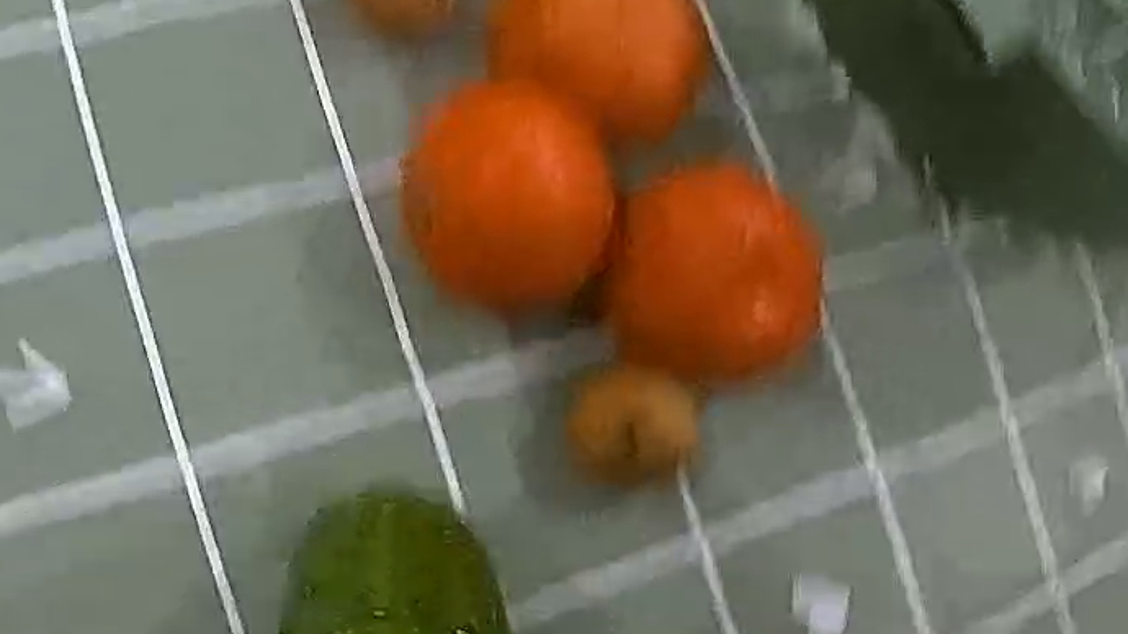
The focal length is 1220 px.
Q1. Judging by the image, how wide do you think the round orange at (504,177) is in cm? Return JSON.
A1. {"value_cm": 4.0}

